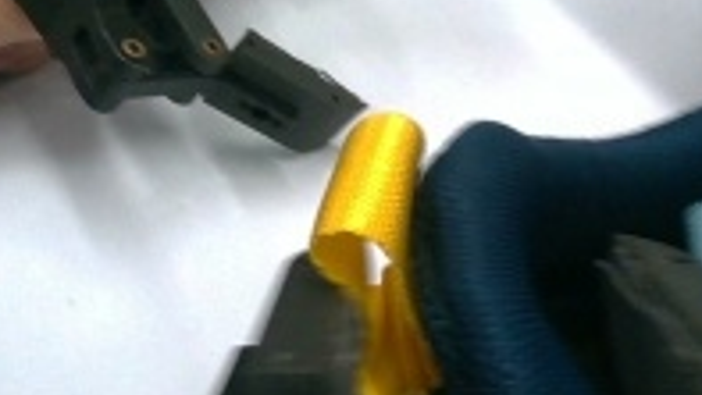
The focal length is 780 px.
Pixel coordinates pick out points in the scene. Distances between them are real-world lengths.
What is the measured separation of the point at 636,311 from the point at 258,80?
145 mm

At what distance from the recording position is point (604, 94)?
23.5 cm

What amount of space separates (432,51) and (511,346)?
0.184m

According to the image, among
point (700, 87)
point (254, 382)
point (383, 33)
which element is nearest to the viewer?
point (254, 382)

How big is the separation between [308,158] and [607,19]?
11.2 centimetres

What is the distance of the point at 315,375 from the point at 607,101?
0.186 metres

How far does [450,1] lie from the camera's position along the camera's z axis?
10.79 inches

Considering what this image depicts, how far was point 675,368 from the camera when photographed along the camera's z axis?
2.87 inches

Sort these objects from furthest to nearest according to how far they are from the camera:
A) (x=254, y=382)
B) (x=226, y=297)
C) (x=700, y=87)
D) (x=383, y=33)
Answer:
(x=383, y=33), (x=700, y=87), (x=226, y=297), (x=254, y=382)

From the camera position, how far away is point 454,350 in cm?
8.9

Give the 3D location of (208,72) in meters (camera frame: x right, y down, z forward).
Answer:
(-0.035, -0.031, 0.202)

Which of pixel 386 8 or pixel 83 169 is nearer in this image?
pixel 83 169

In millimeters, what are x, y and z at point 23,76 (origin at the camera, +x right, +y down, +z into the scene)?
(-111, -41, 278)

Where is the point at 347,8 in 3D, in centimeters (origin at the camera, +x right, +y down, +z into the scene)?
(0.0, -6.6, 27.9)

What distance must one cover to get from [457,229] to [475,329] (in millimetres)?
13

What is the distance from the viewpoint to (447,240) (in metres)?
0.094

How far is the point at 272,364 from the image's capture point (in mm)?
73

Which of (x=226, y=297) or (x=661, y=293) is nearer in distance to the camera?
(x=661, y=293)

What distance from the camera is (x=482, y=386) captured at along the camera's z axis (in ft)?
0.282

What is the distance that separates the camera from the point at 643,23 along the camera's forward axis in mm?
254

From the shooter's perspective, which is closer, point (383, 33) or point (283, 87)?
point (283, 87)

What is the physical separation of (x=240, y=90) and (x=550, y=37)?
0.108m

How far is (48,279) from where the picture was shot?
0.219 metres
